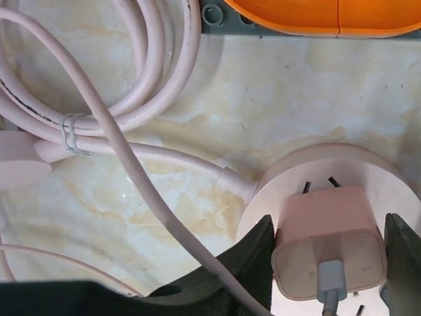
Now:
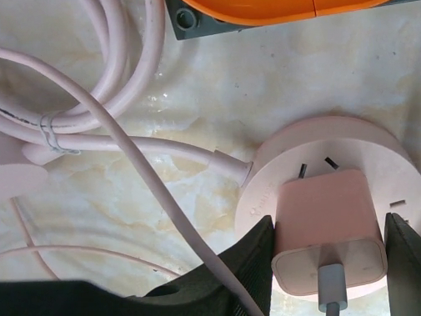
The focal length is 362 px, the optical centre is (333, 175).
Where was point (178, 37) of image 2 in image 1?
[203, 30]
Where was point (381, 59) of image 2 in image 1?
[389, 89]
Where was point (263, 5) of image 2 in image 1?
[291, 14]
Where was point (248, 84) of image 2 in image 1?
[258, 89]
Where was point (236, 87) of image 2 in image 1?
[245, 90]
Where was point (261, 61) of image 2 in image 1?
[275, 69]
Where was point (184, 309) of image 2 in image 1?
on the gripper
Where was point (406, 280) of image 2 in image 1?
on the gripper
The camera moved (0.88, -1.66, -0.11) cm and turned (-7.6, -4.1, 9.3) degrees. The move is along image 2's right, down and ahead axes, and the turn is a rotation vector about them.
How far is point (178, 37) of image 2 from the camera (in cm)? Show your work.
Match in image 1: (203, 30)
Lens distortion: small
Corrected for the turn = (203, 30) rotated by (7.6, 4.1, -9.3) degrees = (198, -2)
Disparity in y = -2 − 37 = -39 px
Pixels from centre = -2 − 175 = -177 px
Depth = (focal length × move down − pixels from centre × move ahead) / disparity = (362 × (-1.66) − (-177) × (-0.11)) / (-39) = (-600.92 − 19.47) / (-39) = -620.39 / (-39) = 15.9 cm
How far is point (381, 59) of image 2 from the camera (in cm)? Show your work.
Match in image 1: (389, 89)
Lens distortion: small
Corrected for the turn = (389, 89) rotated by (7.6, 4.1, -9.3) degrees = (399, 24)
Disparity in y = 24 − 59 = -35 px
Pixels from centre = 24 − 175 = -151 px
Depth = (focal length × move down − pixels from centre × move ahead) / disparity = (362 × (-1.66) − (-151) × (-0.11)) / (-35) = (-600.92 − 16.61) / (-35) = -617.53 / (-35) = 17.6 cm
